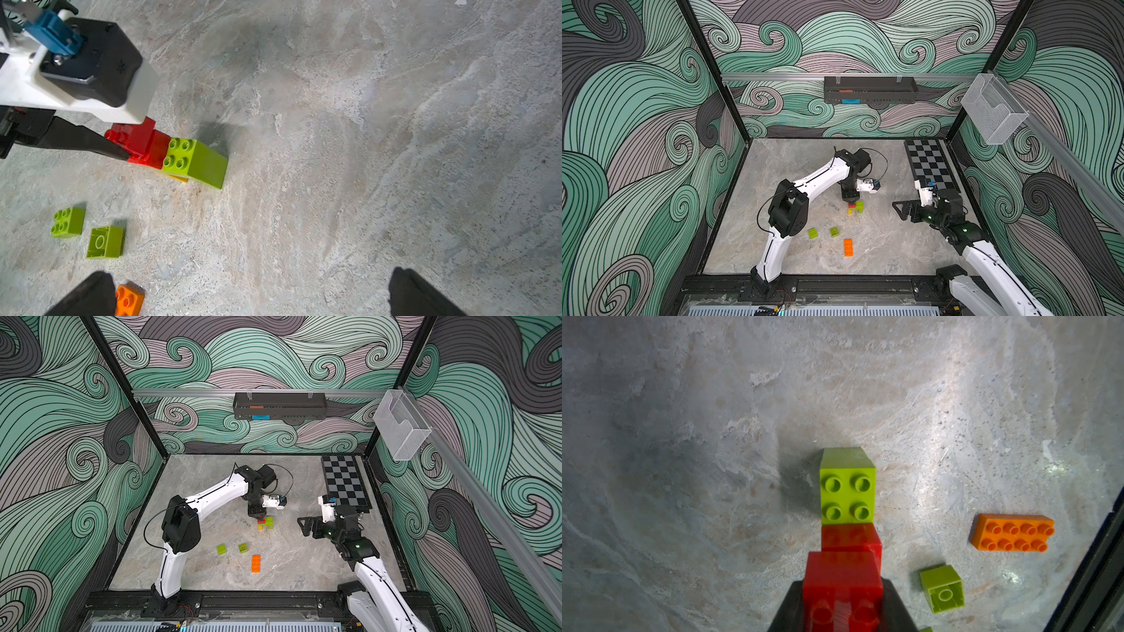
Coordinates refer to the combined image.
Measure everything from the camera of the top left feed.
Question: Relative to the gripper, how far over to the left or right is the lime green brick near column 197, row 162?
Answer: Around 4.7 cm to the left.

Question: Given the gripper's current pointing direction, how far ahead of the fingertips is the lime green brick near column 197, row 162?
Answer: About 15.9 cm along the axis.

